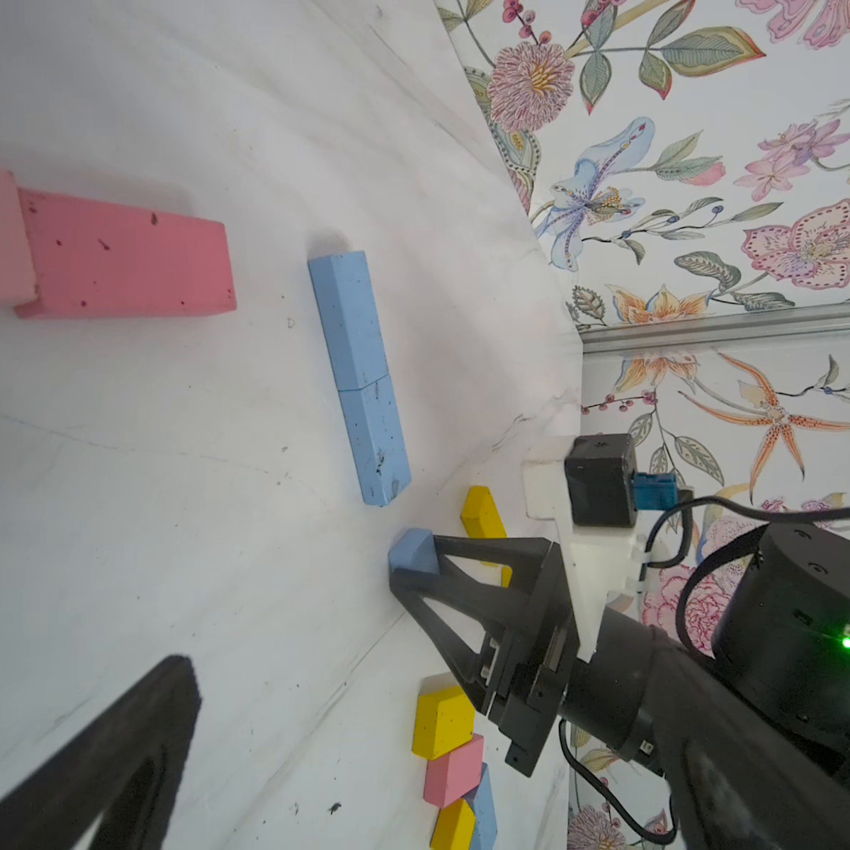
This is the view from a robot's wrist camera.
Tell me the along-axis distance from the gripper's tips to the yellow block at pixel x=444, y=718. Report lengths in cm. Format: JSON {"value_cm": 12.2}
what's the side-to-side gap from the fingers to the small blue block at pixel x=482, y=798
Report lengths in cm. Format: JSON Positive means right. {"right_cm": 4.0}
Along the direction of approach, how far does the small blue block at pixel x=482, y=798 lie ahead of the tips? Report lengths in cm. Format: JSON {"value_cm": 12.7}
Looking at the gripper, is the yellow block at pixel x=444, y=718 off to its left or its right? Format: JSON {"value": "right"}
